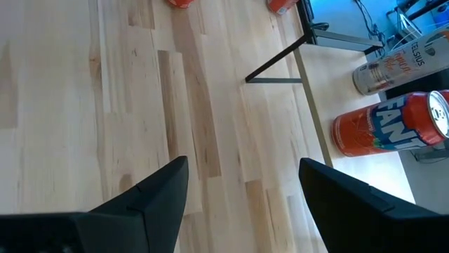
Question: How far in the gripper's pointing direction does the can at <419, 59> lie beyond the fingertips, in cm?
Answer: 23.9 cm.

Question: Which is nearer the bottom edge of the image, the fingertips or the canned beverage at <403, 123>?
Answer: The fingertips.

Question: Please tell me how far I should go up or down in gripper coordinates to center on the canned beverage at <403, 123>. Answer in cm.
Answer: 2.9 cm down.

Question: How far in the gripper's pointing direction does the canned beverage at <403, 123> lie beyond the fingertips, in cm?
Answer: 14.0 cm.

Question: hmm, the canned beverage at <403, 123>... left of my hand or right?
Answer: Right.

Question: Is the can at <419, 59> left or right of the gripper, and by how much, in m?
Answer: 0.262 m to the right.

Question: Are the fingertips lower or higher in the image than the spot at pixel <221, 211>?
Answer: Higher.

